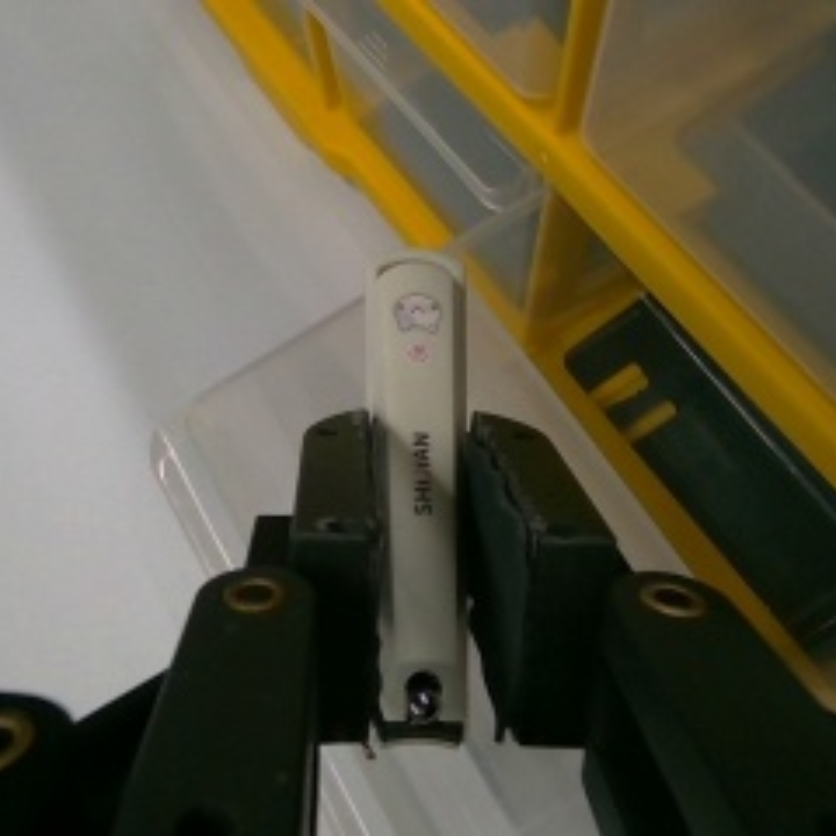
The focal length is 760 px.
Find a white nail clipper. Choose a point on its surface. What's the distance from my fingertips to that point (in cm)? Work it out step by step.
Where the fingertips would meet: at (403, 476), depth ≈ 11.2 cm
White nail clipper: at (412, 294), depth ≈ 9.5 cm
Forward = object depth - fingertip depth = 9.5 - 11.2 = -1.7 cm
Right of the fingertips ≈ 0.0 cm
Down from the fingertips ≈ -2.4 cm
Total distance = sqrt(forward^2 + right^2 + down^2) = sqrt((-1.7)^2 + 0.0^2 + (-2.4)^2) = 2.9 cm
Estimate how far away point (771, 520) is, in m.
0.21
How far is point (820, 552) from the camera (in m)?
0.21
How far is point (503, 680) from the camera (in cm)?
8.0
